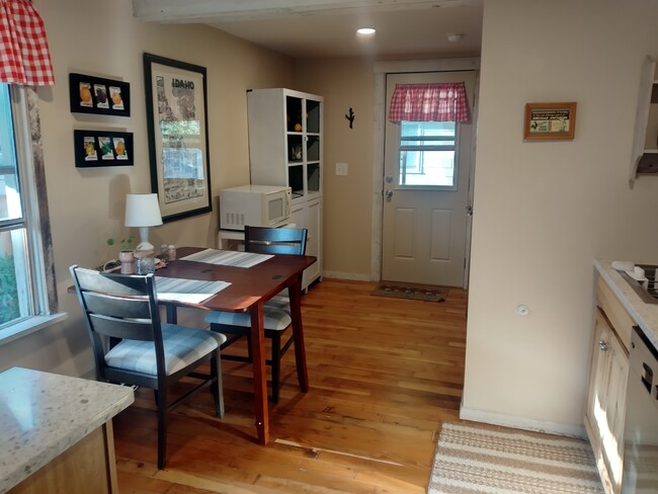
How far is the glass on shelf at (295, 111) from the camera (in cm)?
462.9
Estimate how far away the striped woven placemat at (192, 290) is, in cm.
233.0
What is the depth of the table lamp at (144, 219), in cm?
267.0
